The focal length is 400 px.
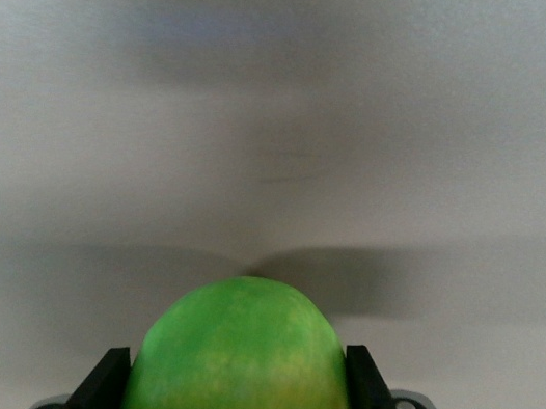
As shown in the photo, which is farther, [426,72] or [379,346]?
[379,346]

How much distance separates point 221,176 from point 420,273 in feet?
0.301

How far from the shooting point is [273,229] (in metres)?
0.168

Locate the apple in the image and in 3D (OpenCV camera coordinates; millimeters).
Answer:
(239, 364), at (-10, 46, 115)

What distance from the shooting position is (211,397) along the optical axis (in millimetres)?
111

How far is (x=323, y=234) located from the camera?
0.543 ft

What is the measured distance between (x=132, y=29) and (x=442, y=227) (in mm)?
136

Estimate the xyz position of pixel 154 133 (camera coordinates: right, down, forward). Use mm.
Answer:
(-46, -28, 155)

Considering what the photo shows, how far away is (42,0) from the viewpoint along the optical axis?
138 millimetres

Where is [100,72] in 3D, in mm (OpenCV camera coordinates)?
(-64, -49, 147)

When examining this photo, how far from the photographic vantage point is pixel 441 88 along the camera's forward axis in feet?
0.438

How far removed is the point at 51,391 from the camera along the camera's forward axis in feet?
0.813

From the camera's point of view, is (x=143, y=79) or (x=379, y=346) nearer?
(x=143, y=79)

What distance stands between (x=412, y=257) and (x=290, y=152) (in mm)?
67

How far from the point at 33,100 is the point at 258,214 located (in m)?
0.100

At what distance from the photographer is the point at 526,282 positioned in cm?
16.3

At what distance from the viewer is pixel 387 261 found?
0.550 ft
